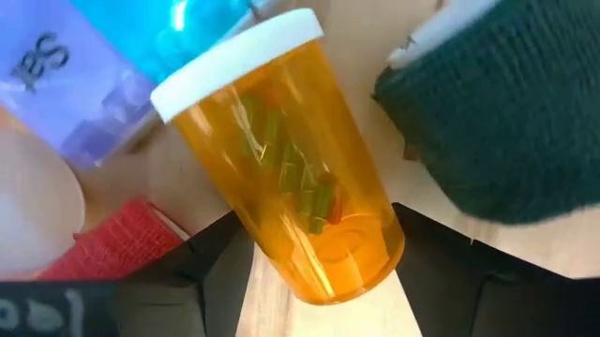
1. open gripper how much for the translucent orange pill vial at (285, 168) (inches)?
1.6in
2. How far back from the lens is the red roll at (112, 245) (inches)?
3.6in
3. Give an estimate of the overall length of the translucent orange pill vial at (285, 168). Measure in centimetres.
7.4cm
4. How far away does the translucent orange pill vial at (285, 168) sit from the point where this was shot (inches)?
3.0in
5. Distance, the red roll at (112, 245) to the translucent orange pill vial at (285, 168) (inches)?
2.3in
